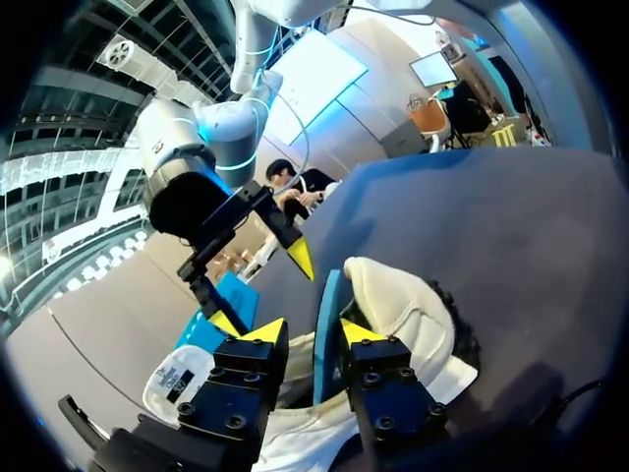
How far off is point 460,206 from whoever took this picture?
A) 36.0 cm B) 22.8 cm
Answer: B)
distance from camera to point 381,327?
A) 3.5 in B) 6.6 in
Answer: A)
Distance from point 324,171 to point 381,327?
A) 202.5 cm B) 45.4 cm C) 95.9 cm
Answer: A)
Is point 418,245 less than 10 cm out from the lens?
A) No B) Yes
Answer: A)
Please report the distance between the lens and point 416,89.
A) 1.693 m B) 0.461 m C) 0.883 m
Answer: A)
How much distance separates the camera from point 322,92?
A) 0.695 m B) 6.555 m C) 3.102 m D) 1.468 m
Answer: D)
